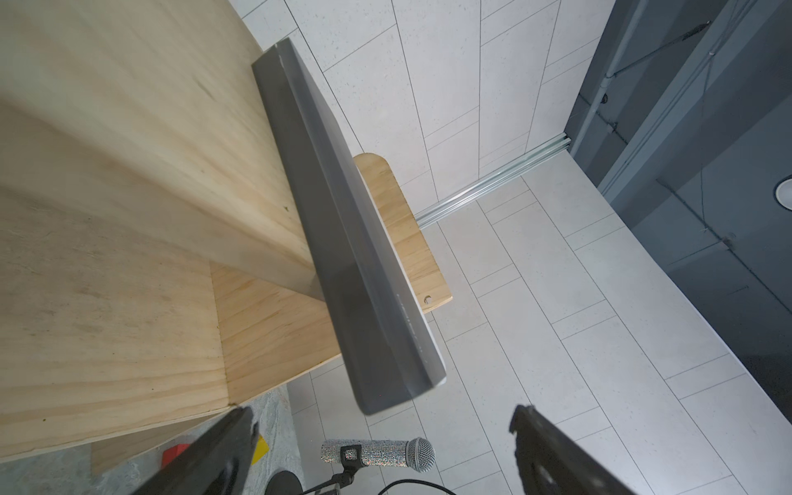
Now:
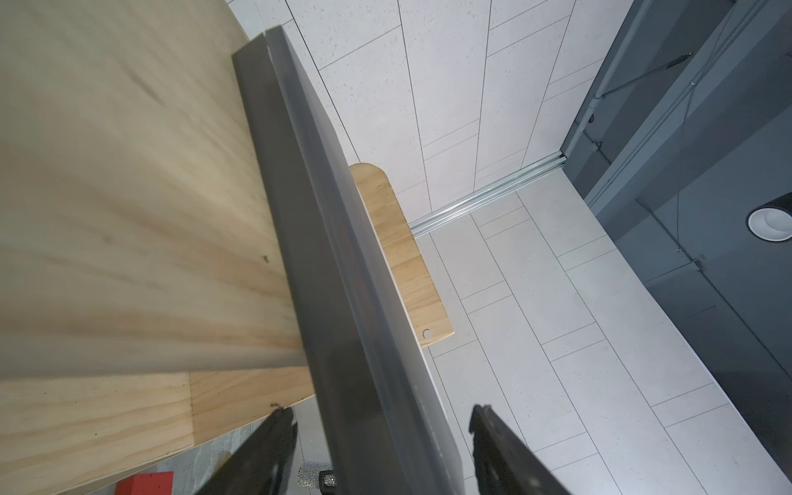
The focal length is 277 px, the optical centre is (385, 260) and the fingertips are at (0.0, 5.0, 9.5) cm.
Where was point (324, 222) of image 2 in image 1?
[328, 186]
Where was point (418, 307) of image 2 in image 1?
[419, 277]
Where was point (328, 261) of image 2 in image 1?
[331, 213]
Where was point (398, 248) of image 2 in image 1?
[400, 227]
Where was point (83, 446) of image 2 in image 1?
[144, 398]
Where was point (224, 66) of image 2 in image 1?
[247, 74]
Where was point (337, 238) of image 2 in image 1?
[337, 197]
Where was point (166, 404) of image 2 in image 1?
[205, 371]
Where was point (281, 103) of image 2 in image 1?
[293, 102]
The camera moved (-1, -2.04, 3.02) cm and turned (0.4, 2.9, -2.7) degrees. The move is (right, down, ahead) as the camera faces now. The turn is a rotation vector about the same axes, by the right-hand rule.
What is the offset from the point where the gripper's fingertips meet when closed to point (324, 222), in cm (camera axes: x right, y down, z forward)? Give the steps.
Match in image 1: (328, 186)
Lens distortion: small, but non-square pixels can throw off triangulation
Depth ≈ 9.2 cm
Right of the camera = (x − centre x) × depth / focal length = (324 − 385) × 9.2 / 277 = -2.0 cm
Down from the camera = (y − centre y) × depth / focal length = (222 − 260) × 9.2 / 277 = -1.3 cm
From the fingertips = (right, down, depth) − fingertips = (-2.0, -1.3, 9.2) − (0.0, 5.0, 9.5) = (-2.0, -6.3, -0.3) cm
If I closed now, would that point be between the fingertips? no
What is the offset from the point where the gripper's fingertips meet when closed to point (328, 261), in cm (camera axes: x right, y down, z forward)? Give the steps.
Match in image 1: (331, 213)
Lens distortion: small
With the camera's turn undone = (331, 213) rotated by (-0.4, -2.9, 2.7) degrees = (319, 212)
Parallax in y = 212 − 261 = -49 px
Pixels from centre = 212 − 260 = -48 px
Depth = (focal length × move down − pixels from centre × move ahead) / parallax = (277 × (-2.04) − (-48) × 3.02) / (-49) = (-565.08 − (-144.96)) / (-49) = -420.12 / (-49) = 8.6 cm
Right of the camera = (x − centre x) × depth / focal length = (328 − 385) × 8.6 / 277 = -1.8 cm
Down from the camera = (y − centre y) × depth / focal length = (261 − 260) × 8.6 / 277 = 0.0 cm
From the fingertips = (right, down, depth) − fingertips = (-1.8, 0.0, 8.6) − (0.0, 5.0, 9.5) = (-1.8, -5.0, -0.9) cm
If I closed now, would that point be between the fingertips? no
